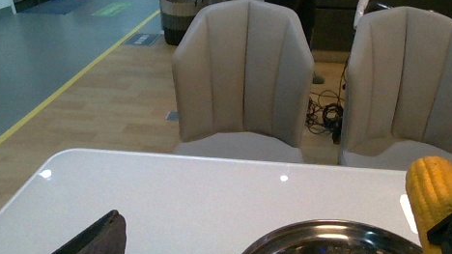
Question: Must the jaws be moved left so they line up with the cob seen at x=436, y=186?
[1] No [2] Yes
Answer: [1]

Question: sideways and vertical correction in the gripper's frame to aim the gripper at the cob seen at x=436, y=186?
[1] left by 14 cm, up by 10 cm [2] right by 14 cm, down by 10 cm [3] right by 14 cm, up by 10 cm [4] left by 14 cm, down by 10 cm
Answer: [2]

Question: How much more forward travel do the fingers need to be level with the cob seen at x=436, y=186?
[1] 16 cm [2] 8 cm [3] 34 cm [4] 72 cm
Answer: [1]

